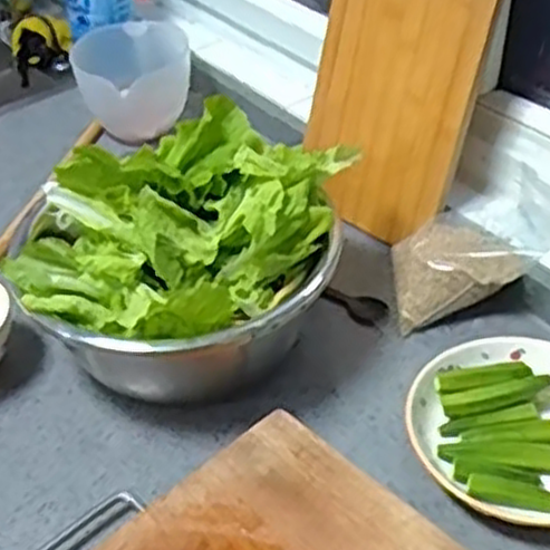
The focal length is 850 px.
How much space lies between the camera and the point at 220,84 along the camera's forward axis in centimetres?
97.8

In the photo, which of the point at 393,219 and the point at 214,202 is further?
the point at 393,219

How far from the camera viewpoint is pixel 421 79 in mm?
779

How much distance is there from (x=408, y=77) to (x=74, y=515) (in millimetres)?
479

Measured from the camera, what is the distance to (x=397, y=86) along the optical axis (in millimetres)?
794

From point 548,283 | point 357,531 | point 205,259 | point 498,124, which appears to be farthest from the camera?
point 498,124

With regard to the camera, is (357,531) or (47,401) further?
(47,401)

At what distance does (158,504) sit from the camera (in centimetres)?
59.8

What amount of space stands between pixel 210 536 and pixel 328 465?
0.328ft

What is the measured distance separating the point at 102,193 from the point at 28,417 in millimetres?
201

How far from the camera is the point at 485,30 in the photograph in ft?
2.401

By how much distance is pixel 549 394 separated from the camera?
673 millimetres

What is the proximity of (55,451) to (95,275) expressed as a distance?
0.150 meters

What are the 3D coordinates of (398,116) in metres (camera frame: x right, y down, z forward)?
(0.114, -0.146, 0.797)

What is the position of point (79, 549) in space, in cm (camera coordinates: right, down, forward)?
(-14.1, 19.8, 60.2)

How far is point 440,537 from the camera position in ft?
1.879

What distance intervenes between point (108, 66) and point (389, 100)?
0.401 metres

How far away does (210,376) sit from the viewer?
70.0 cm

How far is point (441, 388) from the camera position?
2.172ft

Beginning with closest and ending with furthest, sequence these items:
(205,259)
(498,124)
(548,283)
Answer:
(205,259) → (548,283) → (498,124)

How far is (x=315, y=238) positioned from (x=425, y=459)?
0.186 metres

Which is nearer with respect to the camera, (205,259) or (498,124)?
(205,259)

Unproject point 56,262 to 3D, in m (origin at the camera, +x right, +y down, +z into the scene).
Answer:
(-0.176, -0.010, 0.674)
